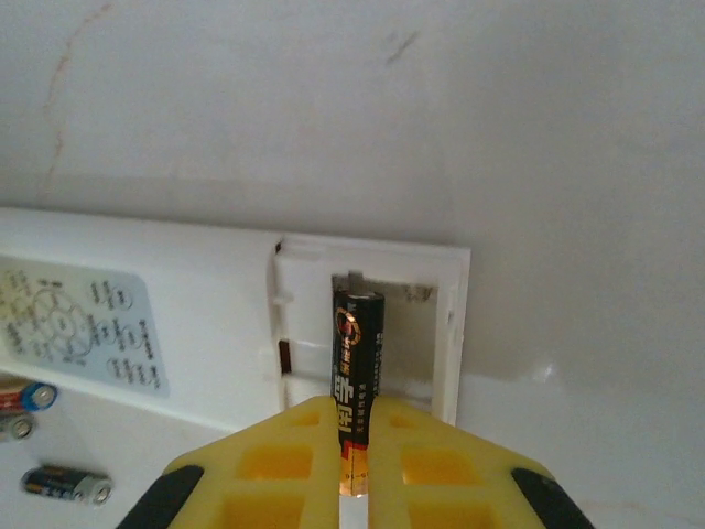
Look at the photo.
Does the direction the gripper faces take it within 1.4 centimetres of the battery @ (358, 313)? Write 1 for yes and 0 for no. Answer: 0
